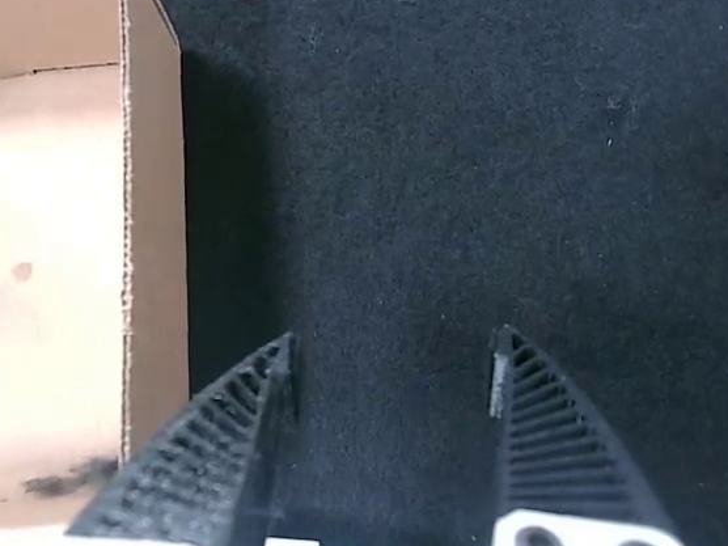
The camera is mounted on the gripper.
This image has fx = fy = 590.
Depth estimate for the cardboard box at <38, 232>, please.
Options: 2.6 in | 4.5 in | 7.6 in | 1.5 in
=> 7.6 in
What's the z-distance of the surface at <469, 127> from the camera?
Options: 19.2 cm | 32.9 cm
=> 19.2 cm
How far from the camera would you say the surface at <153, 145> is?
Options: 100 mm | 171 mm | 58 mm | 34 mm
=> 171 mm
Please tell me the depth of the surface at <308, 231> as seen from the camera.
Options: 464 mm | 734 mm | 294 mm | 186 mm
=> 186 mm
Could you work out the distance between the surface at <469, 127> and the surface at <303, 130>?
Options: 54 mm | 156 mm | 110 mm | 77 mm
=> 54 mm
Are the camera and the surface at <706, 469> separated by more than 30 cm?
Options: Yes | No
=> No
